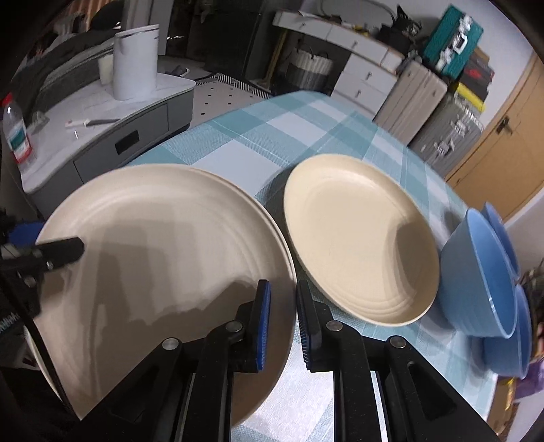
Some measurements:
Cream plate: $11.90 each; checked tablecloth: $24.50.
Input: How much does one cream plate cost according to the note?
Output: One cream plate costs $11.90.
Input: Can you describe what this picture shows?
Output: Black gripper fingers reach toward two round cream dishes on a blue and white checked tablecloth, with blue cups at the right and household furniture in the background.
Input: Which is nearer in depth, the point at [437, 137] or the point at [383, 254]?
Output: The point at [383, 254]
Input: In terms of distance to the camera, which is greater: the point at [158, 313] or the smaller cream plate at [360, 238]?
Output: The smaller cream plate at [360, 238]
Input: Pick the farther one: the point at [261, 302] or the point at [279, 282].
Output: The point at [279, 282]
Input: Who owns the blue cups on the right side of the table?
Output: The photo can't show who owns the blue cups.
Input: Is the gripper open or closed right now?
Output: It looks open.
